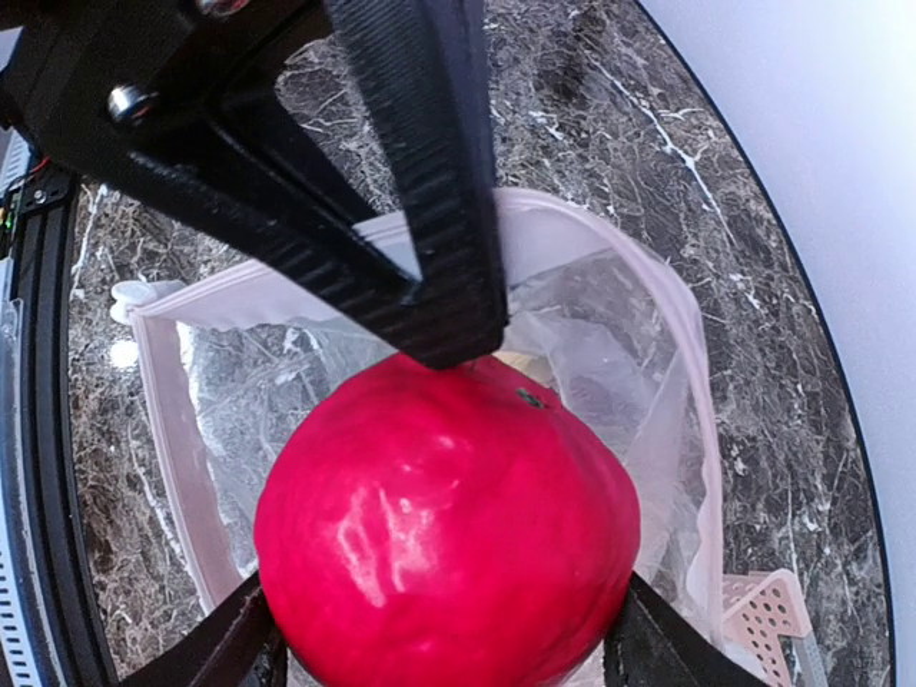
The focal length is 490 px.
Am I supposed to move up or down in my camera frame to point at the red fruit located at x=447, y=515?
up
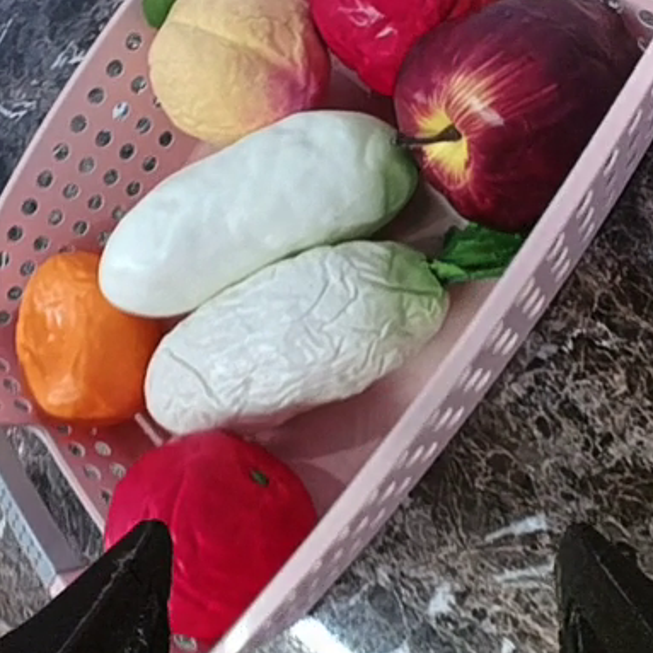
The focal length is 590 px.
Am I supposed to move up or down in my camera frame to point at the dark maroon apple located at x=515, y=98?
up
